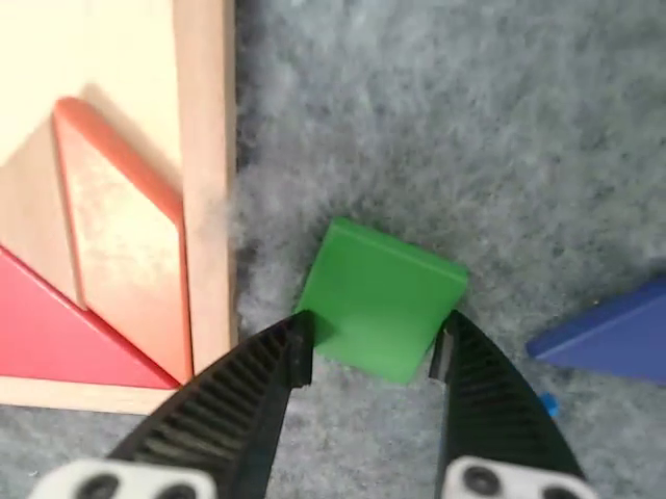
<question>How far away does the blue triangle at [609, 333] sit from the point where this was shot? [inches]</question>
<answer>4.6 inches</answer>
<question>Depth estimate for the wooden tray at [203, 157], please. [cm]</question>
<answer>10.2 centimetres</answer>
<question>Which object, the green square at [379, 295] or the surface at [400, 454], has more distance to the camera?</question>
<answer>the surface at [400, 454]</answer>
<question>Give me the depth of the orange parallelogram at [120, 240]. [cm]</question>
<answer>11.1 centimetres</answer>
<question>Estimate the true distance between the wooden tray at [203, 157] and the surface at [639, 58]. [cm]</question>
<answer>9.3 centimetres</answer>
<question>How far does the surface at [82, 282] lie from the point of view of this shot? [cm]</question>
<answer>11.7 centimetres</answer>
